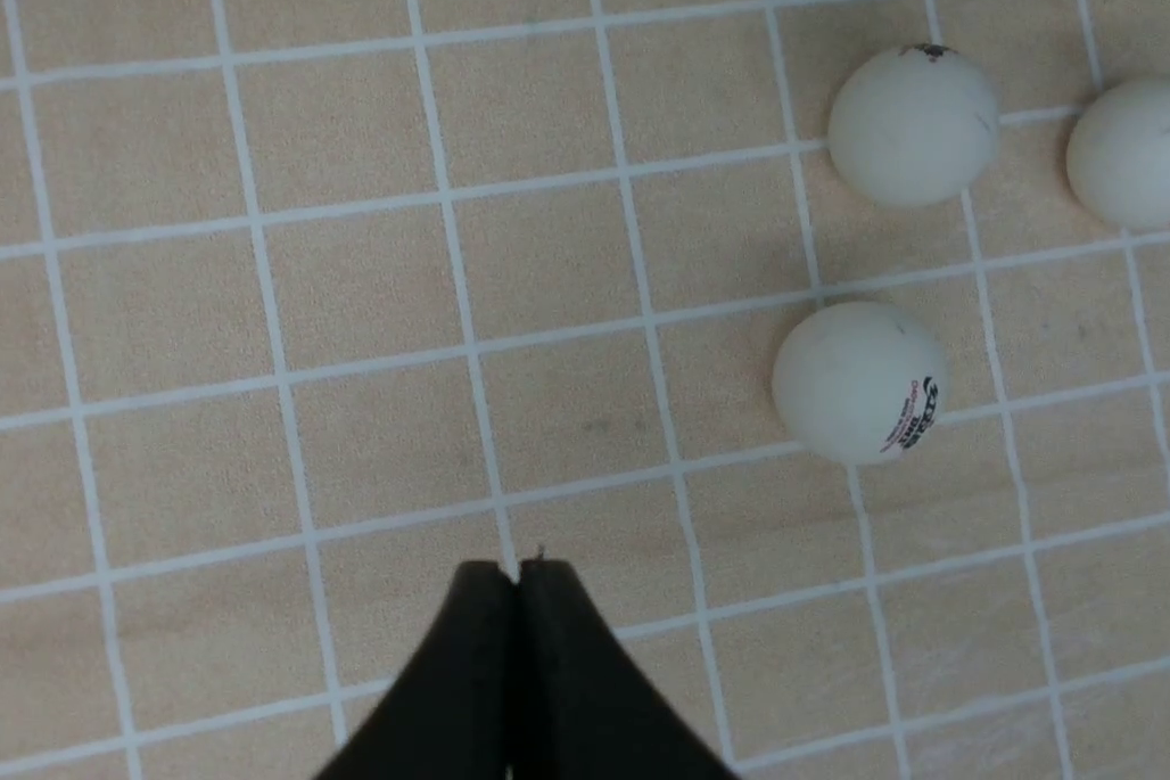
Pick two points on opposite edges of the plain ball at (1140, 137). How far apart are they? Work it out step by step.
Physical size ≈ 3.9 cm
Opposite edges: (1140, 78), (1140, 229)
Size in the image = 229 - 78 = 151 px
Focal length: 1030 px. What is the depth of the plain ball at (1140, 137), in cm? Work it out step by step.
Distance = focal length · physical size / size in the image = 1030 · 3.9 / 151 = 26.6 cm
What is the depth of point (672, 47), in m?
0.272
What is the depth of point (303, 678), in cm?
24.7
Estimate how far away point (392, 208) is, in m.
0.257
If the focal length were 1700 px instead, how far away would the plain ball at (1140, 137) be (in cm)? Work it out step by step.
Distance = focal length · physical size / size in the image = 1700 · 3.9 / 151 = 43.9 cm
